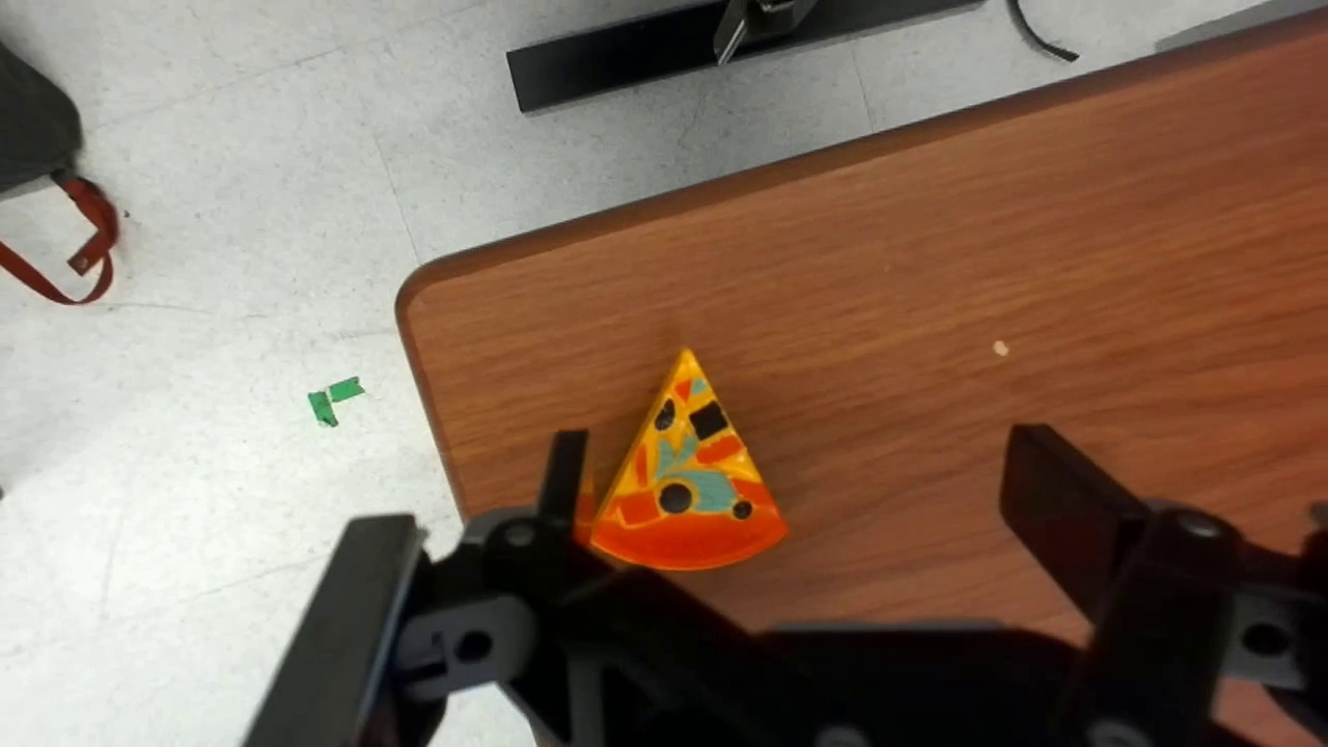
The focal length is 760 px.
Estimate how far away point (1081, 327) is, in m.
0.26
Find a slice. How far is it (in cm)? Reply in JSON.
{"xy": [689, 515], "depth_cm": 25.3}
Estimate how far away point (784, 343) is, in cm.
25.8
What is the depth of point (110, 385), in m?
1.01
